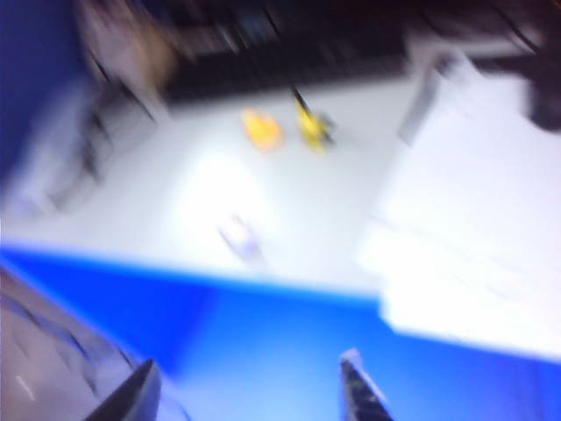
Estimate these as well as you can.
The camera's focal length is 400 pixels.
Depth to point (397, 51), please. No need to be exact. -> The camera sees point (397, 51) at a depth of 0.64 m.
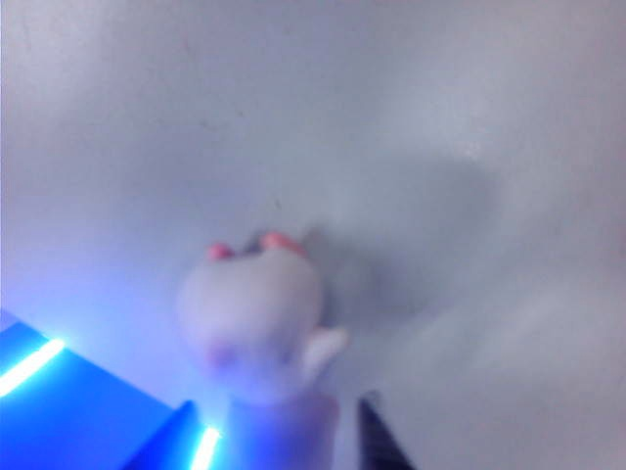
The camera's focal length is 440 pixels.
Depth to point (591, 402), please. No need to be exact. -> The camera sees point (591, 402) at a depth of 0.12 m.
